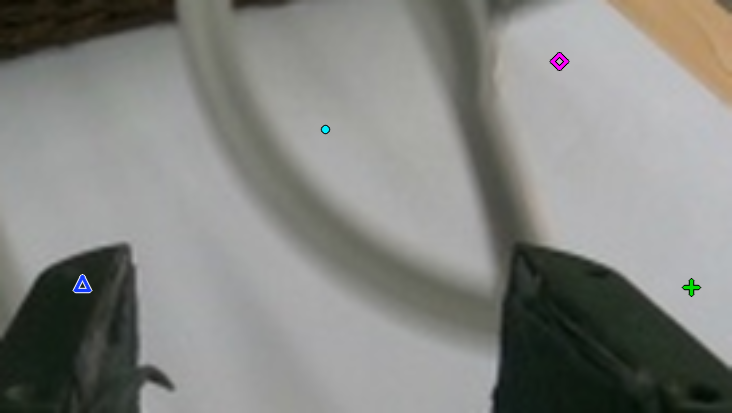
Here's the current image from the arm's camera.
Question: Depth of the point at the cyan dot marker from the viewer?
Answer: 0.389 m

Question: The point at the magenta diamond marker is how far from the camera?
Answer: 0.462 m

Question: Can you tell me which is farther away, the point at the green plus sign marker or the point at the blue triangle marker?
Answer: The point at the green plus sign marker

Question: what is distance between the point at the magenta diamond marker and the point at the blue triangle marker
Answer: 0.397 m

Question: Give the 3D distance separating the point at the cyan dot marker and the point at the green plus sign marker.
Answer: 0.159 m

